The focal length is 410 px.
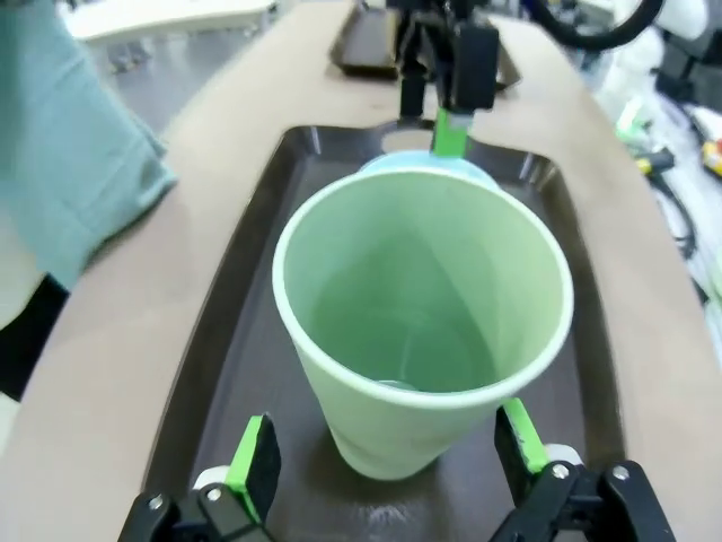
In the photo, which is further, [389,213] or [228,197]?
[228,197]

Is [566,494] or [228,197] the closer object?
[566,494]

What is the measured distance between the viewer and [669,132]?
0.86 metres

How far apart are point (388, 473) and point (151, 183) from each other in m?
0.34

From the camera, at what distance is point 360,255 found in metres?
0.15

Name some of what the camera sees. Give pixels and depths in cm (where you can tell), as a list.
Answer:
- teal cloth (68, 148)
- tray (243, 340): 27.4 cm

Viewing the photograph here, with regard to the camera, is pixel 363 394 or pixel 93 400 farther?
pixel 93 400

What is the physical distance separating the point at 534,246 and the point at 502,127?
1.388ft

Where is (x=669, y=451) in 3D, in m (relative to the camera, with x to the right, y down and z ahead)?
(0.230, 0.120, 0.235)

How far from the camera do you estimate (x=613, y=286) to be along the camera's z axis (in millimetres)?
328

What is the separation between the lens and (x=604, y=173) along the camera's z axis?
43.4cm

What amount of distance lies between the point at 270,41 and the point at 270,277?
549 millimetres

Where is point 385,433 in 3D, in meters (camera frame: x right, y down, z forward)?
(0.005, 0.040, 0.112)

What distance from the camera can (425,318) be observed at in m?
0.18

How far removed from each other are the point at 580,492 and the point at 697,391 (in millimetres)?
297

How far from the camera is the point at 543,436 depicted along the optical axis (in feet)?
0.79

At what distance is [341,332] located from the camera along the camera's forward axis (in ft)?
0.58

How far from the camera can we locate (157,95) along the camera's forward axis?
231.9 cm
